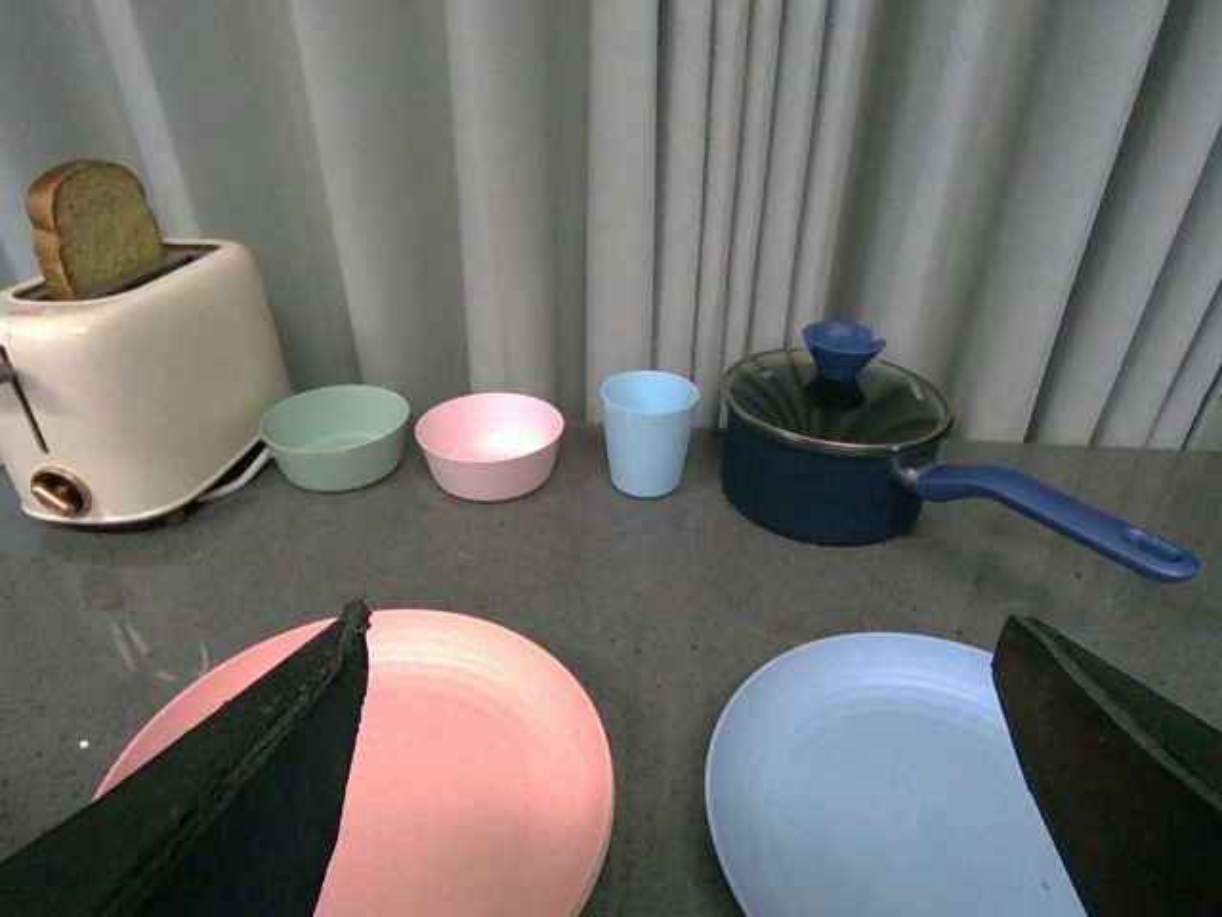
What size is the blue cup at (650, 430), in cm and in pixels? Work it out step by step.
Actual size ≈ 10.2 cm
Edges: (650, 371), (650, 495)
Size in pixels = 495 - 371 = 124 px
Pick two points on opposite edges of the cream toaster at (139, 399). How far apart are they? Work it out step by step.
Actual size ≈ 15.6 cm
Edges: (110, 293), (171, 514)
Size in pixels = sqrt((171 - 110)^2 + (514 - 293)^2) = 229 px
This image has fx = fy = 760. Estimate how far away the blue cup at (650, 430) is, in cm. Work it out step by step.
Distance from the camera = focal length * actual size / size in pixels = 760 * 10.2 / 124 = 62.5 cm
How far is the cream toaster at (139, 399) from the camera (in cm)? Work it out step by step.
Distance from the camera = focal length * actual size / size in pixels = 760 * 15.6 / 229 = 51.8 cm
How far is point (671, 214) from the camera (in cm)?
59.6
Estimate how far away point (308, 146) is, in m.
0.608
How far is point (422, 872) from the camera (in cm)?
32.8
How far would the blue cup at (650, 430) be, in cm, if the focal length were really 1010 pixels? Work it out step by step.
Distance from the camera = focal length * actual size / size in pixels = 1010 * 10.2 / 124 = 83.1 cm
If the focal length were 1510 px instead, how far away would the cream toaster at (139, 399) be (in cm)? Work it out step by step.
Distance from the camera = focal length * actual size / size in pixels = 1510 * 15.6 / 229 = 102.9 cm
